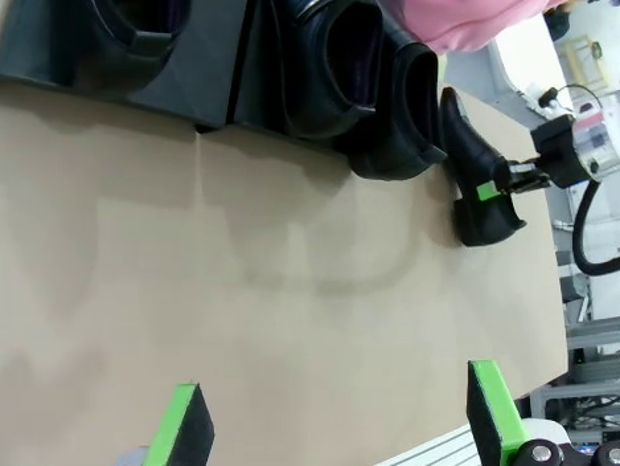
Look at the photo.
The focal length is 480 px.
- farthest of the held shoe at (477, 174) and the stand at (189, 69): held shoe
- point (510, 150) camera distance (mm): 983
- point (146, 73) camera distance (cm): 30.1
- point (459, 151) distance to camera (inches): 29.1
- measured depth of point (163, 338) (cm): 40.8
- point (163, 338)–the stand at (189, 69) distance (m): 0.236
